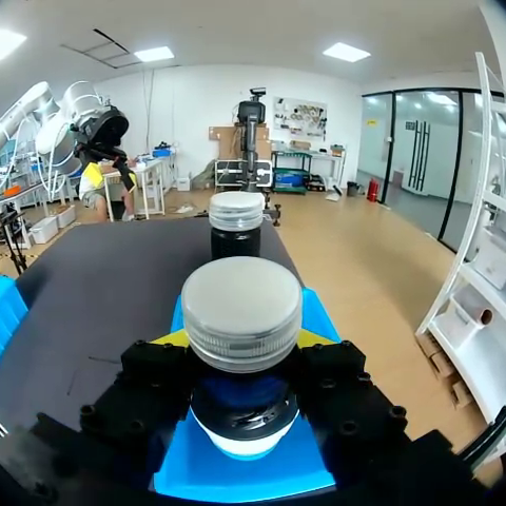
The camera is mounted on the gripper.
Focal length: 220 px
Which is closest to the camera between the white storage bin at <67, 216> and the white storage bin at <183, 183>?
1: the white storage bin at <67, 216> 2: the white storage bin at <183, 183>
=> 1
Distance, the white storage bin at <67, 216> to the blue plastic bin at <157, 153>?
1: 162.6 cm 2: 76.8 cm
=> 1
